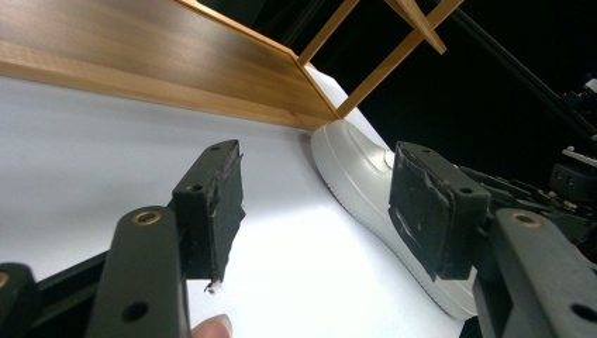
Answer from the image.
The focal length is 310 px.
How much distance separates the camera from the spot at x=375, y=268?
(A) 0.309 meters
(B) 0.086 meters
(C) 0.584 meters
(D) 0.163 meters
(A) 0.309 meters
How much distance separates the camera from the spot at x=416, y=203?
(A) 0.211 meters
(B) 0.313 meters
(C) 0.096 meters
(D) 0.142 meters
(C) 0.096 meters
How much distance separates the camera from the spot at x=227, y=211?
(A) 0.019 meters
(B) 0.091 meters
(C) 0.042 meters
(B) 0.091 meters
How much distance separates the camera from the spot at x=482, y=23?
(A) 1.118 meters
(B) 1.922 meters
(C) 3.303 meters
(D) 0.651 meters
(A) 1.118 meters
How much distance separates the camera from the spot at x=445, y=127?
(A) 1.169 meters
(B) 0.551 meters
(A) 1.169 meters
How much distance separates the camera from the spot at x=61, y=293?
(A) 0.063 meters
(B) 0.045 meters
(C) 0.032 meters
(A) 0.063 meters
